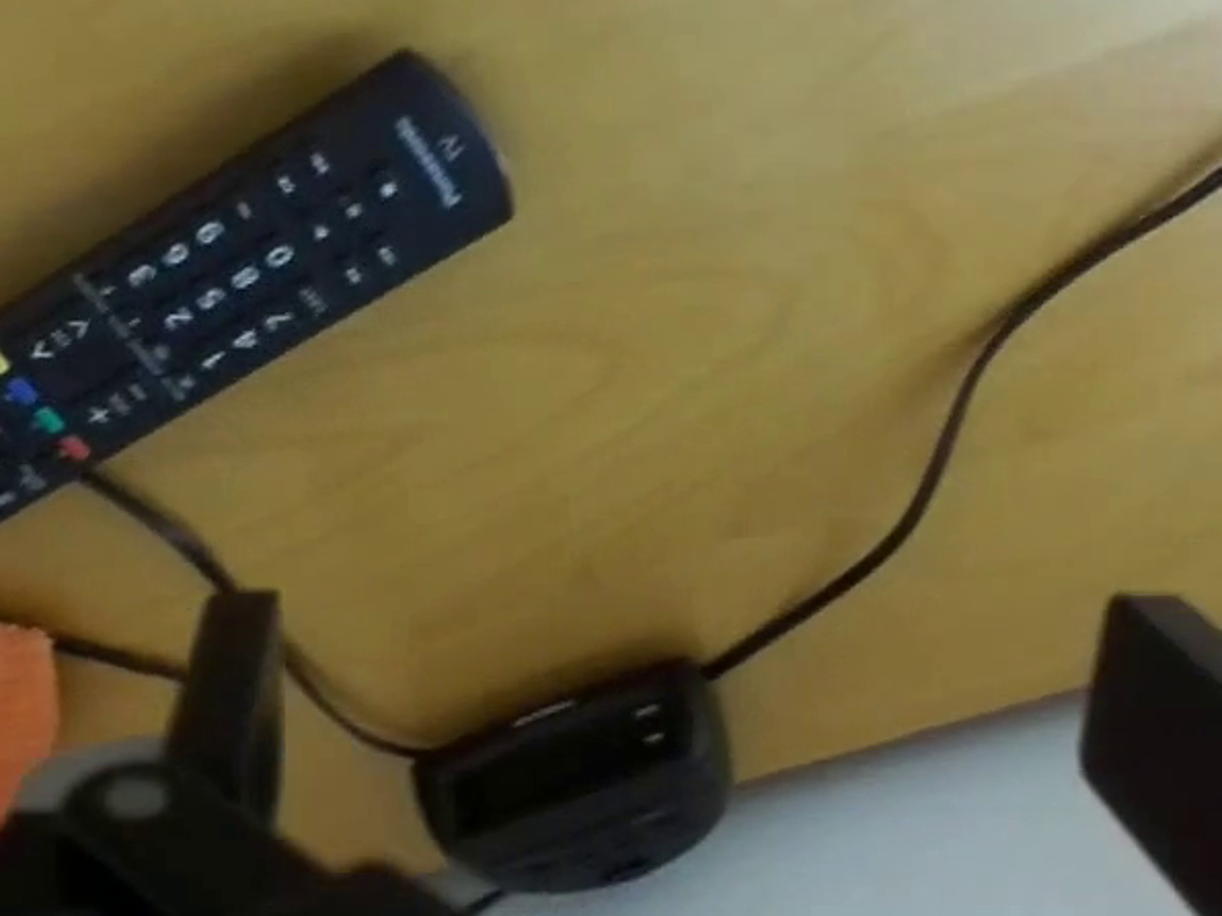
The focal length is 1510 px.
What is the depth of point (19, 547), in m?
0.46
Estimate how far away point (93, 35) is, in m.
0.37
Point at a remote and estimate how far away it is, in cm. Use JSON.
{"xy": [370, 189], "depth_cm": 36.4}
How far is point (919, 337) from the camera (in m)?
0.42
